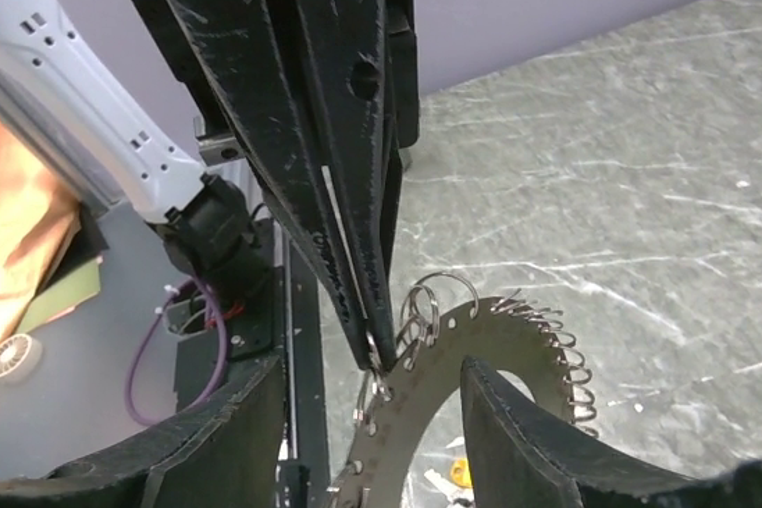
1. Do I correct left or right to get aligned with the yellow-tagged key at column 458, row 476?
right
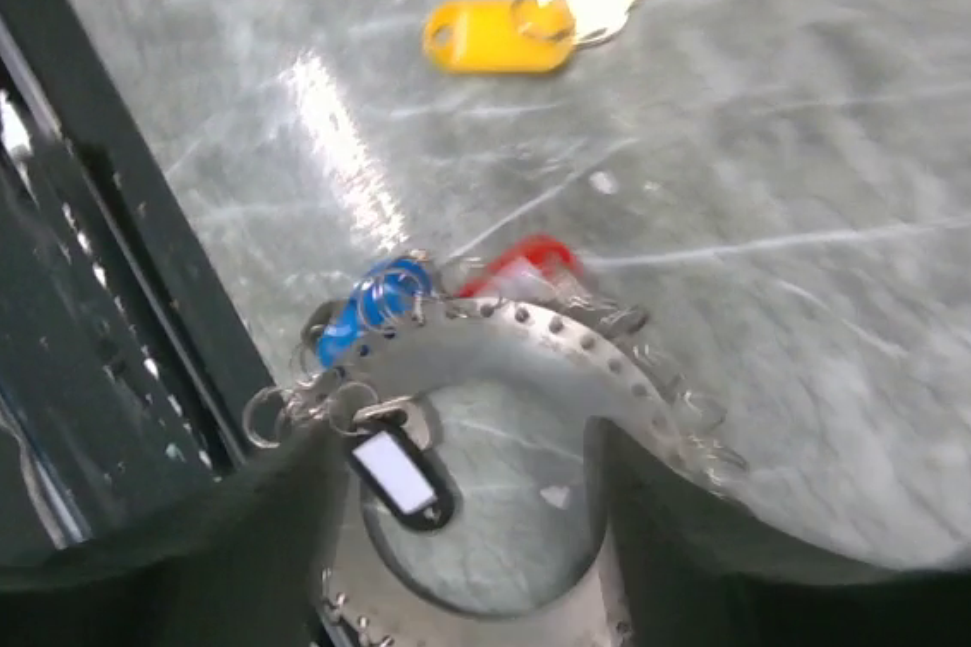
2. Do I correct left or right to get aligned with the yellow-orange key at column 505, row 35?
right
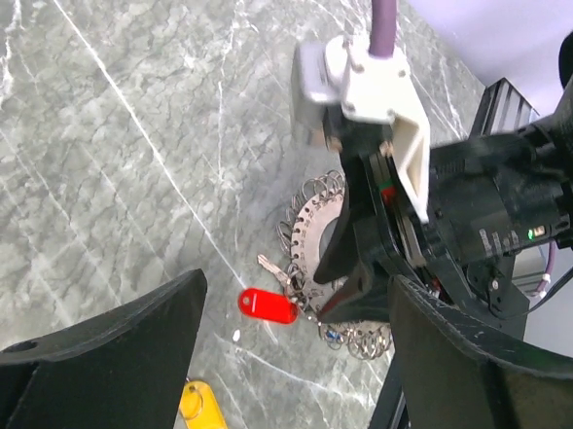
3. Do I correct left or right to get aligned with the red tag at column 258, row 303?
left
